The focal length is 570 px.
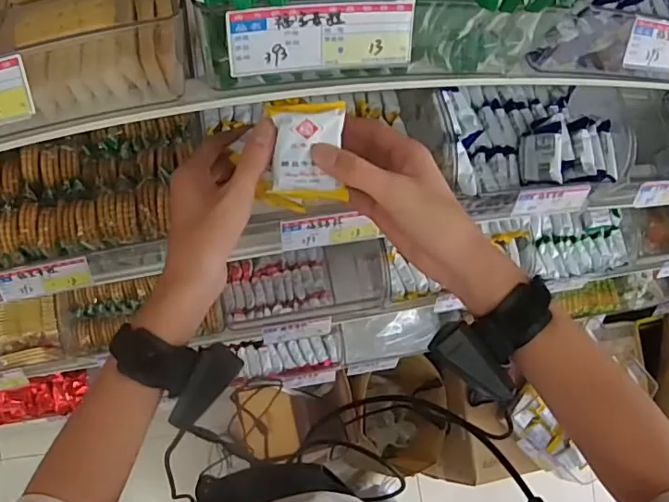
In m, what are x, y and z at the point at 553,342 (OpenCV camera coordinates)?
(0.160, 0.062, 0.388)

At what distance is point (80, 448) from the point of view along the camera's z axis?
365 mm

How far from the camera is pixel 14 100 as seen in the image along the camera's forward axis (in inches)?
10.67

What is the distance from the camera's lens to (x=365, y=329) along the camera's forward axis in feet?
3.77

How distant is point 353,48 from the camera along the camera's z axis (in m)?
0.31

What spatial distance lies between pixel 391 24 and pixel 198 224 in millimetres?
199

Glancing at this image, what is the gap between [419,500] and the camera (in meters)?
1.45

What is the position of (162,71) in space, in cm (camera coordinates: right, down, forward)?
(-11.0, -12.0, 34.9)

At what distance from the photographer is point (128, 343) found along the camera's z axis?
14.94 inches

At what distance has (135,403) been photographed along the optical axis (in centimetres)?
38.8

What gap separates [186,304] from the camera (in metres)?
0.40

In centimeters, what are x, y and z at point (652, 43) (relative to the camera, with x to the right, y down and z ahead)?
(23.5, -16.1, 35.6)

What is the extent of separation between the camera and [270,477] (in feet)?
1.88
